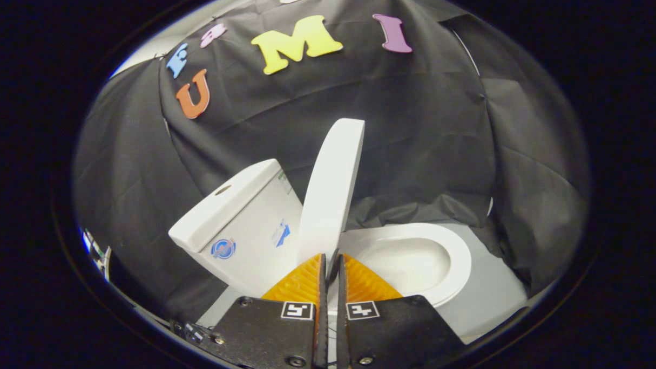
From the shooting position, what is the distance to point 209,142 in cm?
91.7

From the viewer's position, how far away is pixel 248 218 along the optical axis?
0.341m

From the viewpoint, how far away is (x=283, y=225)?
1.509 feet

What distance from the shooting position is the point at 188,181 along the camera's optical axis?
3.143 ft

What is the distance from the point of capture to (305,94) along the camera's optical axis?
734 mm

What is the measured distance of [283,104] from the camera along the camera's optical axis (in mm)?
778

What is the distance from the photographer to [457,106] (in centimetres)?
59.2

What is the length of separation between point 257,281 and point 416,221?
1.038 m

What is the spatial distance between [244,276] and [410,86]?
100.8 centimetres

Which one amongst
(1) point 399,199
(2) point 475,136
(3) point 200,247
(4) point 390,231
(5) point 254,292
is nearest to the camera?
(3) point 200,247

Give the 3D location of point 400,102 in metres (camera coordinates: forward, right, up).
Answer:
(0.698, 0.345, 0.455)

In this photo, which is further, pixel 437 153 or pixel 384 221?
pixel 384 221

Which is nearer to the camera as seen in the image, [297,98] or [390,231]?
[390,231]

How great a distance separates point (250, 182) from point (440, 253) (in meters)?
0.582

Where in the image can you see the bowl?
(415, 259)

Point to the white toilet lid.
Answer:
(331, 184)

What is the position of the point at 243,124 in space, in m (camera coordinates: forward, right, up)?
(0.855, -0.483, 0.395)

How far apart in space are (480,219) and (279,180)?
1072 mm

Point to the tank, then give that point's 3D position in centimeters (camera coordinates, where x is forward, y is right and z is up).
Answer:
(236,217), at (31.1, -18.5, -7.5)

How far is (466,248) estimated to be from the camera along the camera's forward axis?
33.3 cm
